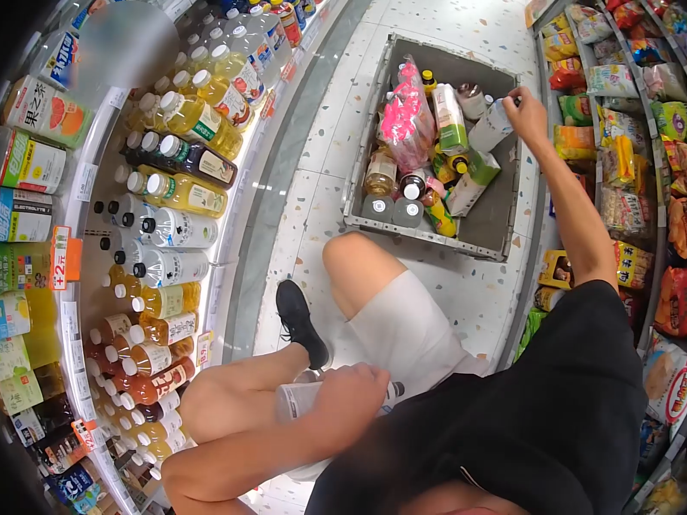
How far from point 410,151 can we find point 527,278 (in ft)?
2.160

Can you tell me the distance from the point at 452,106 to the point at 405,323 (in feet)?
2.033

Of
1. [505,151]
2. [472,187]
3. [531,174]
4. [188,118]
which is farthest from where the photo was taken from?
[531,174]

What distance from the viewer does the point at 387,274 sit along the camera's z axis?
1.825 ft

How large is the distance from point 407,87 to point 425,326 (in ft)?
1.695

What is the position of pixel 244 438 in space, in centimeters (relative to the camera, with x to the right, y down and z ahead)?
(-13.6, 23.6, 27.0)

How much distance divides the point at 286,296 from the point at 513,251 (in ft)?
2.712

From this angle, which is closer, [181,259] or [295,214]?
[181,259]

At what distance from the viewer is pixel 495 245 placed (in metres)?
0.583

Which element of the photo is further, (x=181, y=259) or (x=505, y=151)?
(x=505, y=151)

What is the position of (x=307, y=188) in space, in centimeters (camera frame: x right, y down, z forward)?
(-12.4, -23.5, 87.6)

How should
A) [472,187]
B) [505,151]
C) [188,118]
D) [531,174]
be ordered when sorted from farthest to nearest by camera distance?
[531,174]
[472,187]
[505,151]
[188,118]

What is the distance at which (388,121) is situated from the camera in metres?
0.501

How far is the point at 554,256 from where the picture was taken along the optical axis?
2.183ft

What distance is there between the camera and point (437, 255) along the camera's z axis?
0.843 meters

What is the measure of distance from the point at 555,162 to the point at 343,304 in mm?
544

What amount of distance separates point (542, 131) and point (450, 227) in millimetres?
445

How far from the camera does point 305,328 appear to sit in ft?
2.543

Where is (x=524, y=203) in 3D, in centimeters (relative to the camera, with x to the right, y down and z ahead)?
(68.3, -21.2, 81.9)

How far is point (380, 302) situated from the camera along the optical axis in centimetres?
52.9

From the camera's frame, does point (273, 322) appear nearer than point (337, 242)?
No

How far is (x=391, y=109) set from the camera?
0.500 meters

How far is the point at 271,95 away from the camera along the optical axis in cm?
60.7
